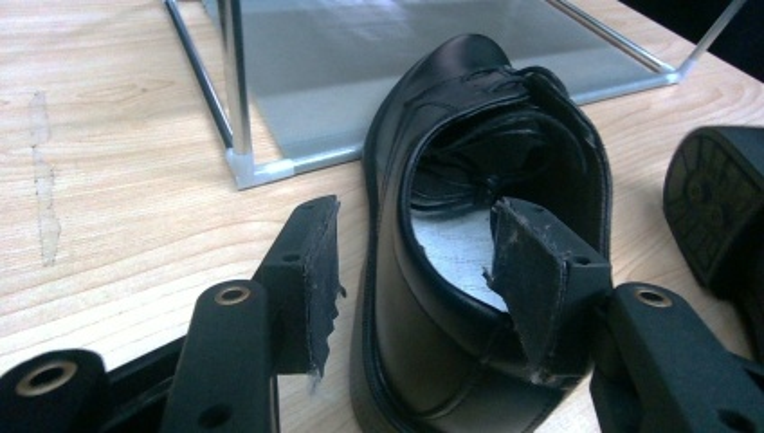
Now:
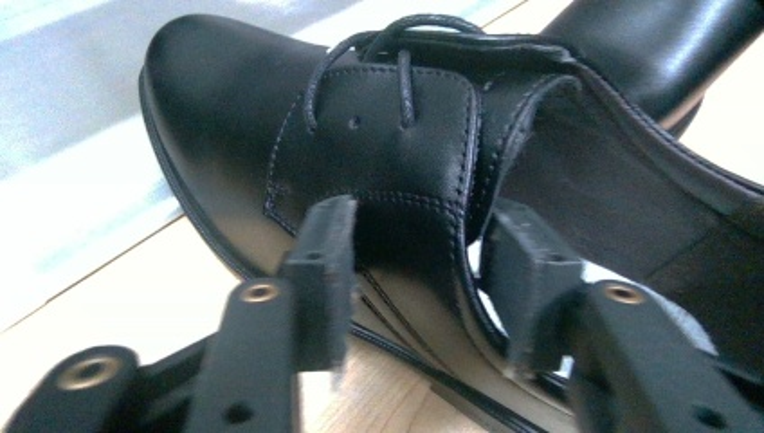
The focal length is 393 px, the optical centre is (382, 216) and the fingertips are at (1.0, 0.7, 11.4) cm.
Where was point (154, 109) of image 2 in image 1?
[413, 70]
